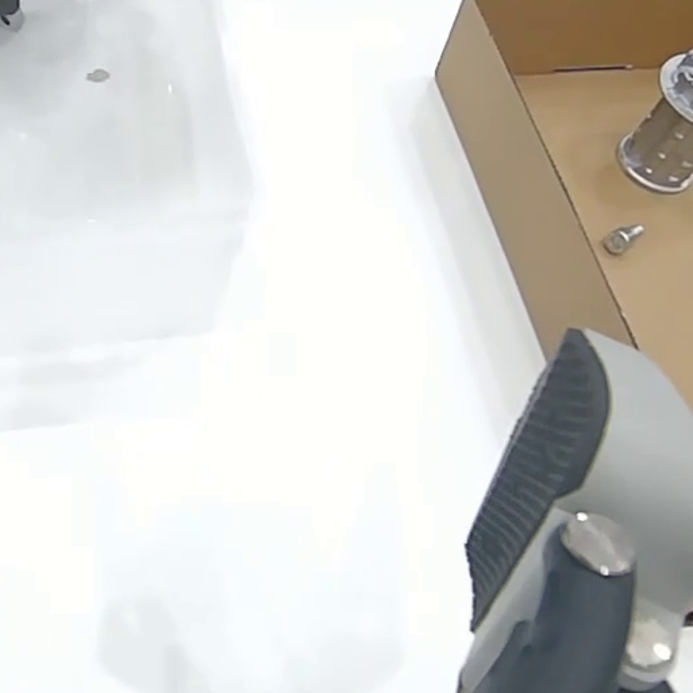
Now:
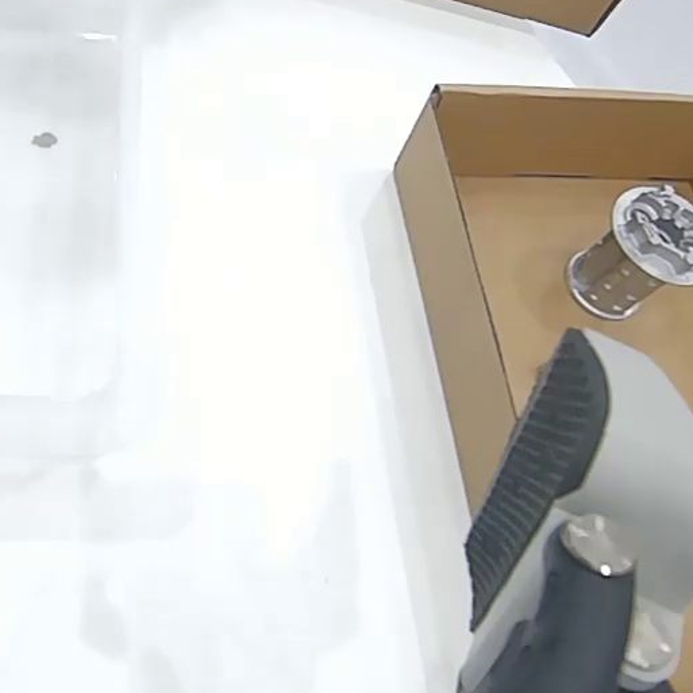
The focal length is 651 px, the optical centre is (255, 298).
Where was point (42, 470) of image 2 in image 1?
[132, 359]
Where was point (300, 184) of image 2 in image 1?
[347, 95]
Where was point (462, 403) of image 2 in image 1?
[533, 269]
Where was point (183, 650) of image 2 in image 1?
[287, 513]
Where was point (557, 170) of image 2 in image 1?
[595, 63]
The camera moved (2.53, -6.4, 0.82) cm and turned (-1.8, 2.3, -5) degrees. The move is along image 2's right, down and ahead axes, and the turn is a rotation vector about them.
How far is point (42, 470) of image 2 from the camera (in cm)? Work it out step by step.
In image 1: (132, 359)
Lens distortion: small
Corrected for the turn = (132, 359) rotated by (1.8, -2.3, 5) degrees = (101, 327)
Disparity in y = 327 - 470 = -143 px
Pixels from centre = 327 - 298 = 29 px
Depth = (focal length × move down - pixels from centre × move ahead) / disparity = (651 × (-6.4) - 29 × 0.82) / (-143) = (-4166.4 - 23.78) / (-143) = -4190.18 / (-143) = 29.3 cm
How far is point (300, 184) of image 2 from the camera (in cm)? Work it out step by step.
In image 1: (347, 95)
Lens distortion: small
Corrected for the turn = (347, 95) rotated by (1.8, -2.3, 5) degrees = (340, 81)
Disparity in y = 81 - 184 = -103 px
Pixels from centre = 81 - 298 = -217 px
Depth = (focal length × move down - pixels from centre × move ahead) / disparity = (651 × (-6.4) - (-217) × 0.82) / (-103) = (-4166.4 - (-177.94)) / (-103) = -3988.46 / (-103) = 38.7 cm
